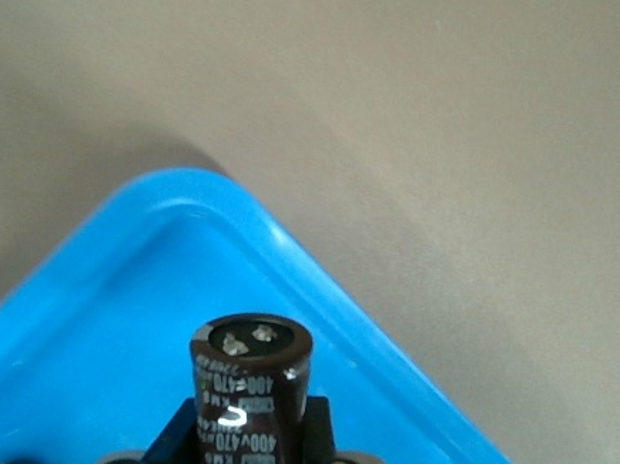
1. I'm trying to tell which is farther from the camera, the point at 533,143 or the capacitor near 250,440. Return JSON.
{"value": "point at 533,143"}
2. Find the distance between the point at 272,370 and the camera. (Unit: meters) Return JSON.
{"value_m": 0.122}
3. Checking: how far is the point at 445,262 from my camera right now? (Unit: meters) Return JSON.
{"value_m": 0.266}
4. Compute the depth of the point at 569,197 in camera coordinates. (Unit: meters) Return JSON.
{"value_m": 0.269}
5. Quick one: depth of the point at 160,449? (Unit: meters) Return JSON.
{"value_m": 0.127}
6. How far does the point at 461,113 lie from the point of view of this shot? (Unit: meters) Return JSON.
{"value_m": 0.248}
7. How far is the point at 347,254 from me, looking through this camera? (Unit: meters) Return JSON.
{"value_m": 0.256}
8. How far would I have to move to get from the point at 569,197 to the capacitor near 250,440 in a straight line? (Unit: meters) Return JSON.
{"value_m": 0.209}
